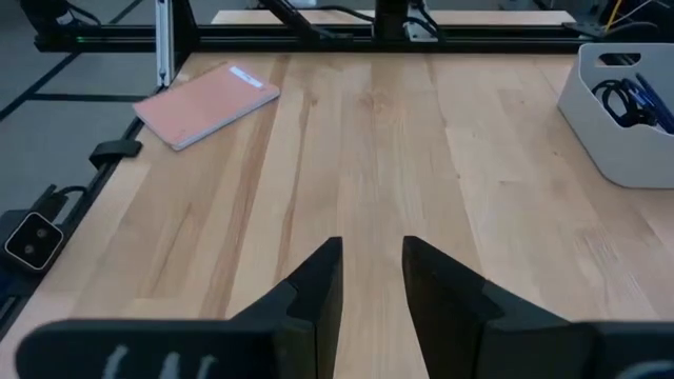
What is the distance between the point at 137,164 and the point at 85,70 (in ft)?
7.592

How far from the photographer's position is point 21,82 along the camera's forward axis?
2.051 meters

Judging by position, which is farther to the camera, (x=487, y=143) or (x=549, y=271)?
(x=487, y=143)

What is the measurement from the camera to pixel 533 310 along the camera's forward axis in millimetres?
61

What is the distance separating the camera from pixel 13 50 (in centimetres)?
229.9

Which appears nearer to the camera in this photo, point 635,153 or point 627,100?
point 635,153

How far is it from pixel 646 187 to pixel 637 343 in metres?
0.459

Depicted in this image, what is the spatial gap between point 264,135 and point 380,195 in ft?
0.576

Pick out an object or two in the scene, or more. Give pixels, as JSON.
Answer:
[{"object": "bin", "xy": [621, 116]}]

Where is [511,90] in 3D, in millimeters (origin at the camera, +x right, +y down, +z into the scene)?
(258, -151, 506)

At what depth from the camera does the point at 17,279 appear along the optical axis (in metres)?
0.306

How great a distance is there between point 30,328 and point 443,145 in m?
0.452

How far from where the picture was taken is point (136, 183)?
391mm

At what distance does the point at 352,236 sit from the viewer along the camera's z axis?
34.2cm

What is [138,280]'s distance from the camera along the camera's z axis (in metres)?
0.312

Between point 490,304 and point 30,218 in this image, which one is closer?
point 490,304

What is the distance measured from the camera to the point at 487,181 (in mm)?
388

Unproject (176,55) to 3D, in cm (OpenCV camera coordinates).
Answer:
(-27.5, -23.0, 57.4)
